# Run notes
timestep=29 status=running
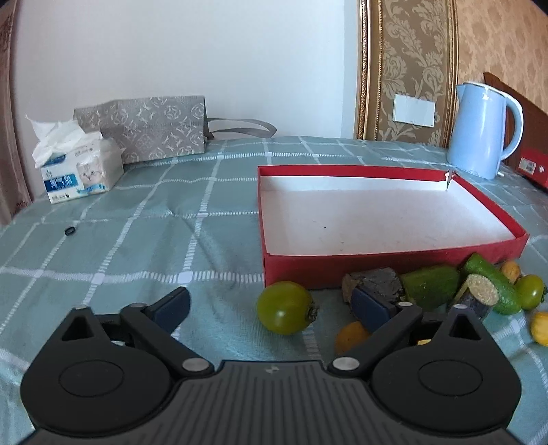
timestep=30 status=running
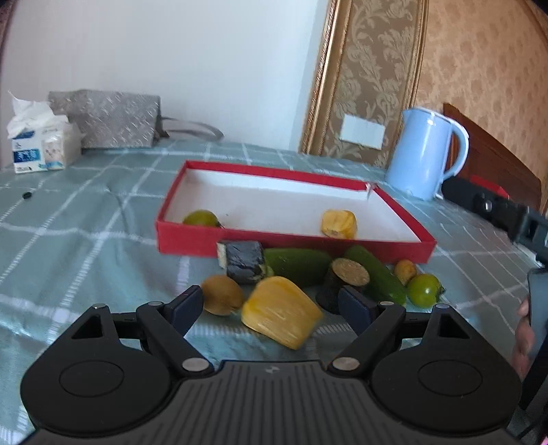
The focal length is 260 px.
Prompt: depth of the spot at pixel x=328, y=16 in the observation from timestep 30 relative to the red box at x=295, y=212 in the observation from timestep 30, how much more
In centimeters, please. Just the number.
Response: 23.3

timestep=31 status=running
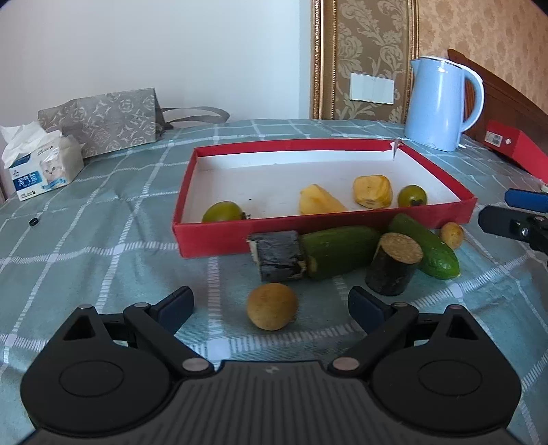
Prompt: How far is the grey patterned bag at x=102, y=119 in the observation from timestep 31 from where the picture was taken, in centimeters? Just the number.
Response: 40.3

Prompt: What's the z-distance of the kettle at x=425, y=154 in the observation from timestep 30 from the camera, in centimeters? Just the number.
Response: 54.7

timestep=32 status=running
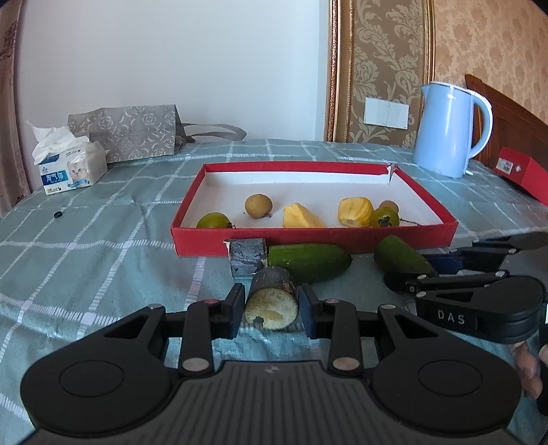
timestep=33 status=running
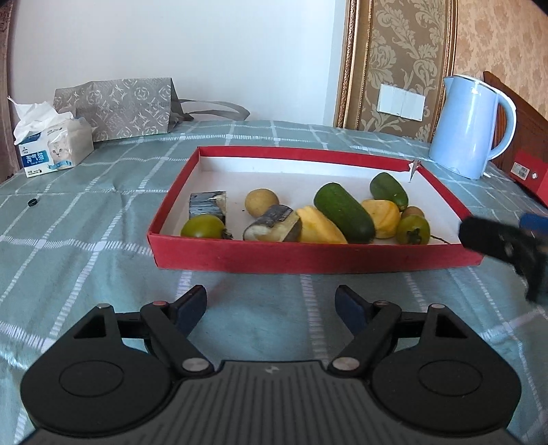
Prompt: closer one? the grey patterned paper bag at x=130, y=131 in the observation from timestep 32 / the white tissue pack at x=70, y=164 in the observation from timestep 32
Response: white tissue pack

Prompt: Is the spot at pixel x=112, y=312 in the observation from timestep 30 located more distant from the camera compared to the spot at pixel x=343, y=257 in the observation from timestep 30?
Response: No

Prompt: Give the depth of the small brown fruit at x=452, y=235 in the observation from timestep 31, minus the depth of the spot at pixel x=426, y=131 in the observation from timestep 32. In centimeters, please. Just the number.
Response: -32.4

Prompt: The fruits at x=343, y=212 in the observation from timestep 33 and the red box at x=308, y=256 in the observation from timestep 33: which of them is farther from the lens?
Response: fruits

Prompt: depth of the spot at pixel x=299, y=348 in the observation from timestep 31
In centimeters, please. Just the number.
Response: 13.5

